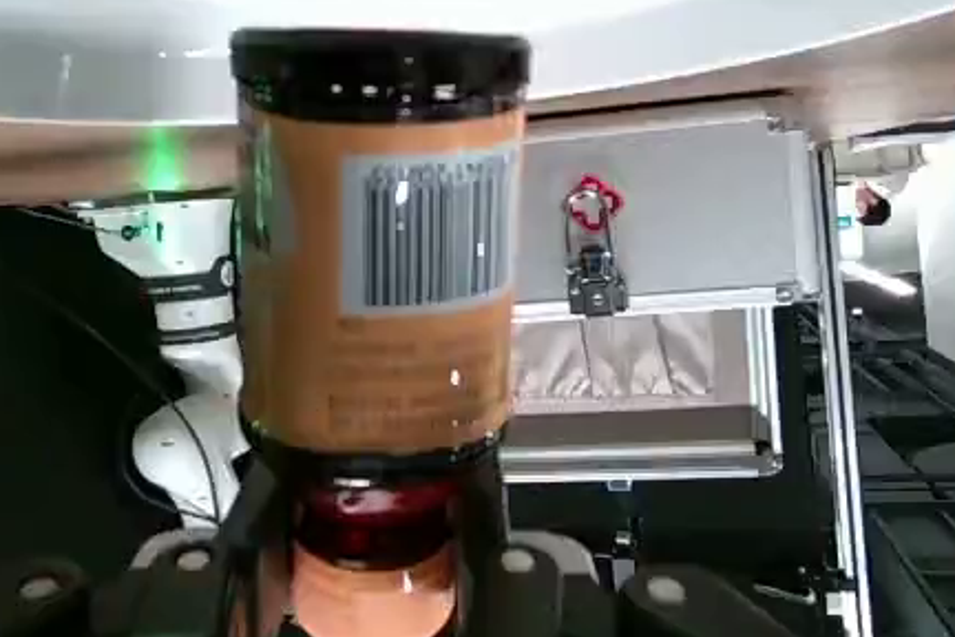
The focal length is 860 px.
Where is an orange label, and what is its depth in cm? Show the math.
Position in the image: (374, 226)
Edges: (380, 452), (382, 125)
Size in pixels = √((382 − 380)² + (452 − 125)²) = 327 px
Actual size ≈ 4.4 cm
Depth = focal length × actual size ÷ size in pixels = 860 × 4.4 ÷ 327 = 11.6 cm
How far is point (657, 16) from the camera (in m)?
0.186
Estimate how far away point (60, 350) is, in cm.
114.6
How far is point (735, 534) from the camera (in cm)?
153.3
